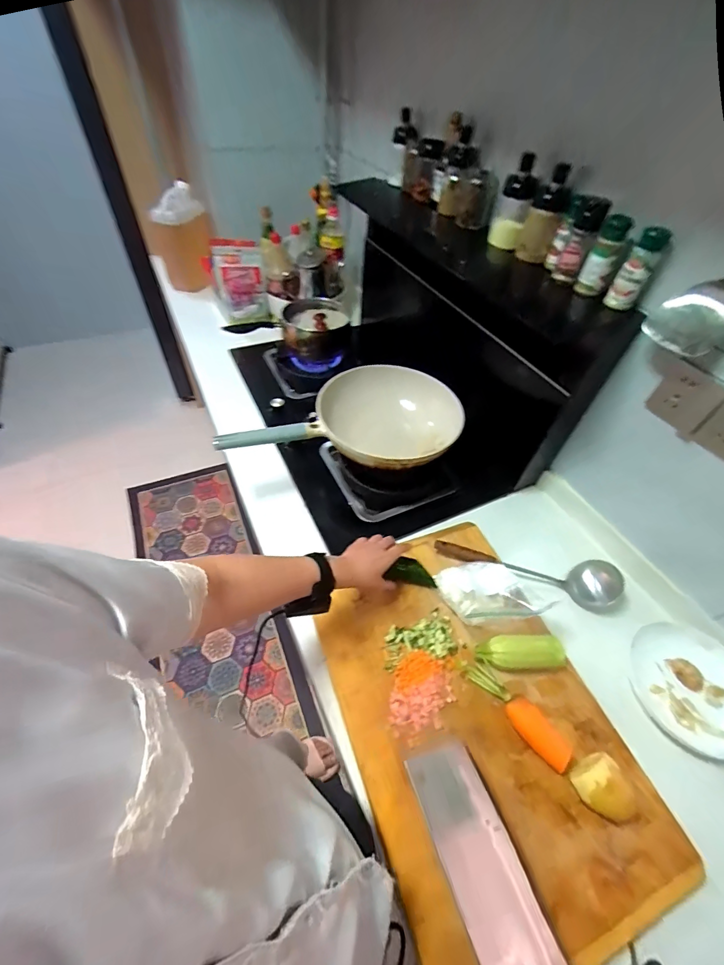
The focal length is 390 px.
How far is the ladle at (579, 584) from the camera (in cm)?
70.2
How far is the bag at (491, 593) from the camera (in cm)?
64.7
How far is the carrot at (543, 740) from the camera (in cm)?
53.4
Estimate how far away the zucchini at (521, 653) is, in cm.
60.4
